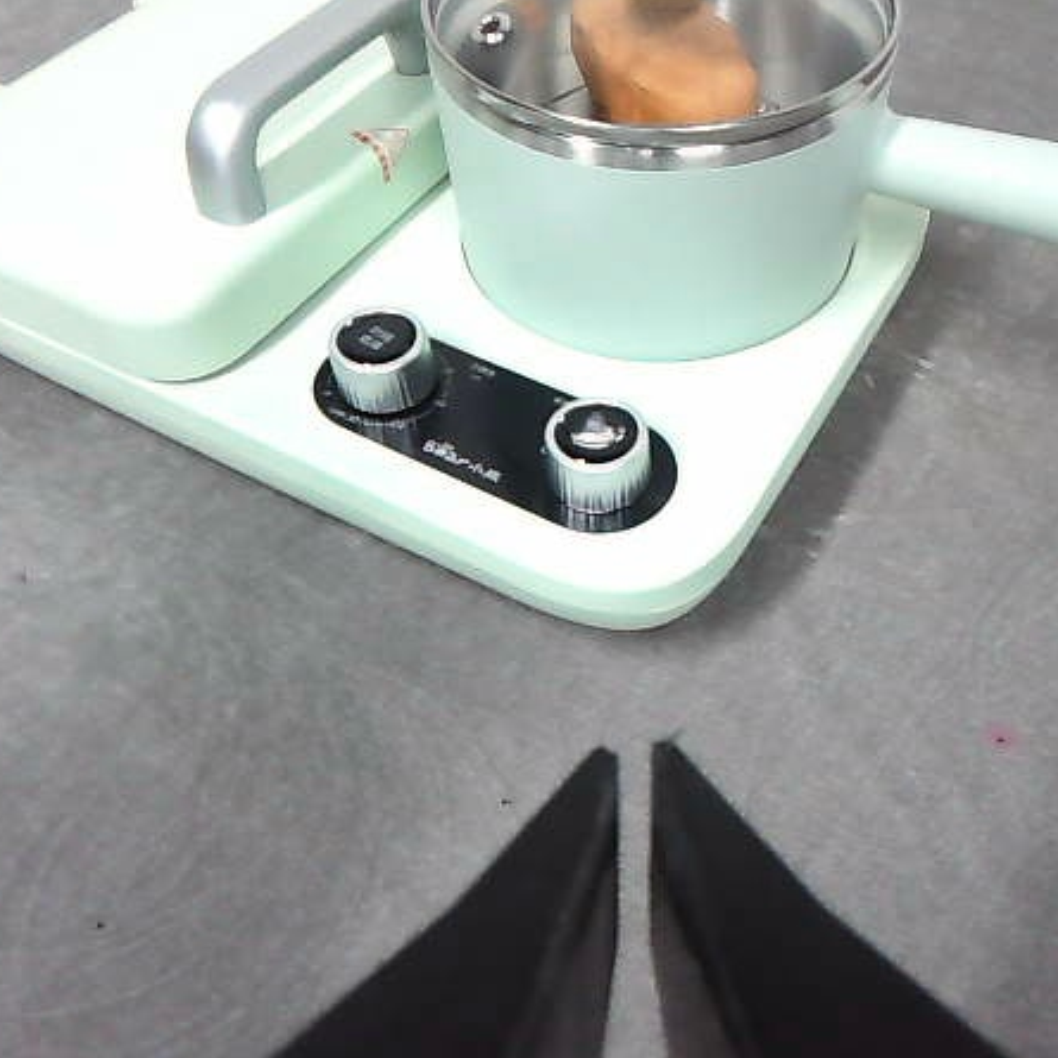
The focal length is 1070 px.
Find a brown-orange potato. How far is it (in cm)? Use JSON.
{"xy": [664, 65], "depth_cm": 35.6}
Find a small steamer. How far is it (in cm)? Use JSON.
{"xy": [671, 229], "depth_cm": 33.7}
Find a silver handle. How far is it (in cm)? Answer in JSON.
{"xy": [274, 105], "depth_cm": 36.3}
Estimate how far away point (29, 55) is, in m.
0.611
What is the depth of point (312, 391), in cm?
37.0
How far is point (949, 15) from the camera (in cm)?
63.4
